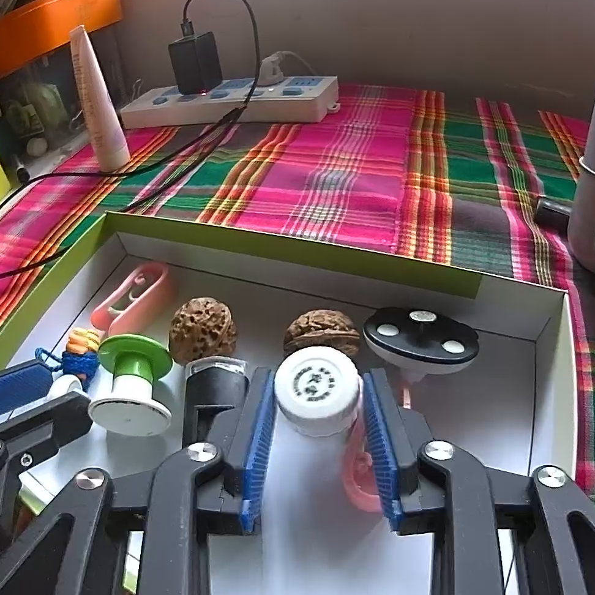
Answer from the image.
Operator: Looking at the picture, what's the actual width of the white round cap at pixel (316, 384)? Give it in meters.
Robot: Approximately 0.025 meters
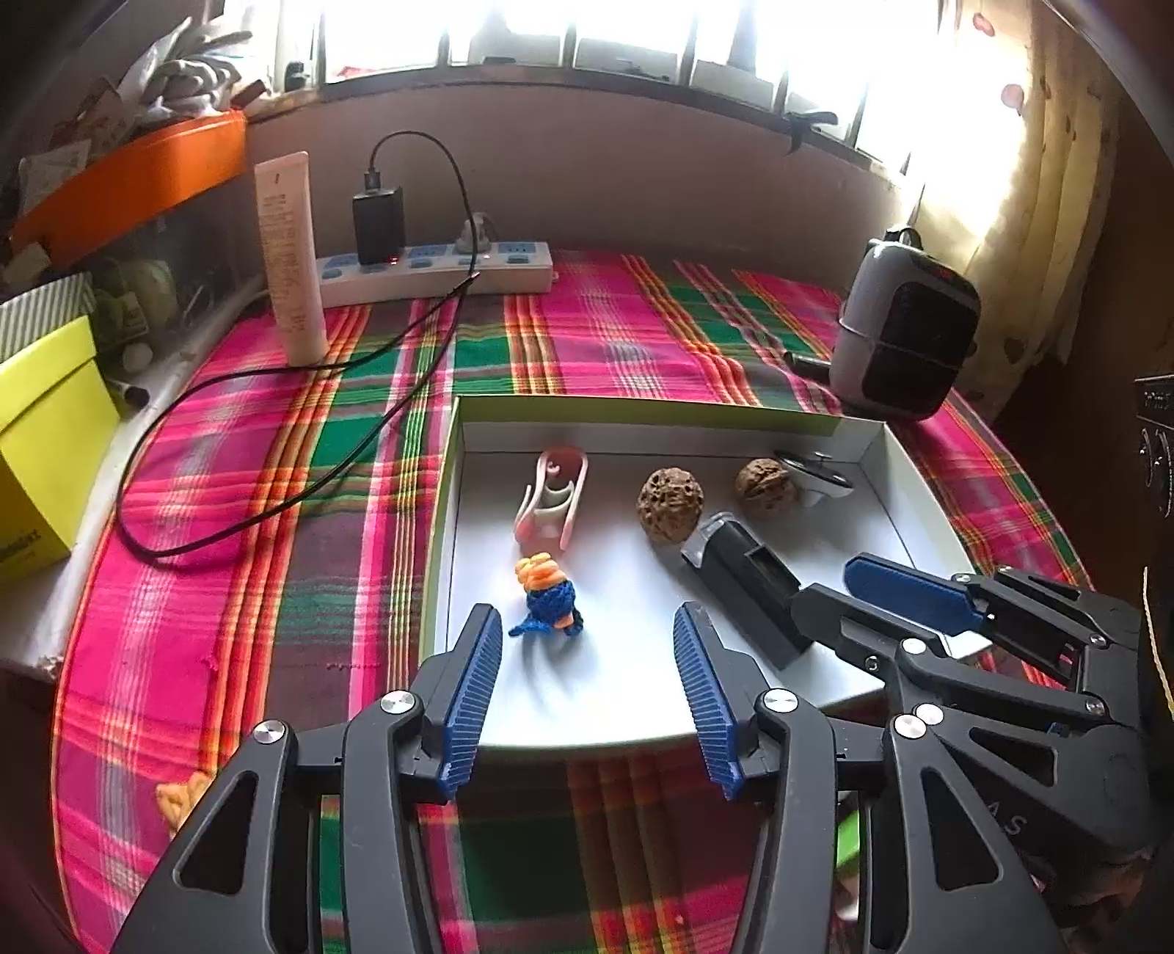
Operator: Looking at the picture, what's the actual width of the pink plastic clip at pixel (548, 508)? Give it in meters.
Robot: Approximately 0.022 meters
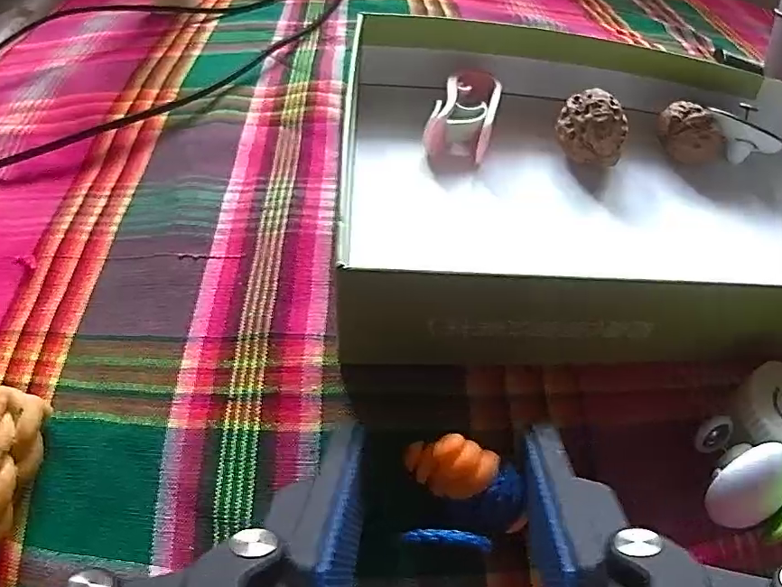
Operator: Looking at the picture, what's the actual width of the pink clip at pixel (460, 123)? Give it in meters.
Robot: Approximately 0.022 meters
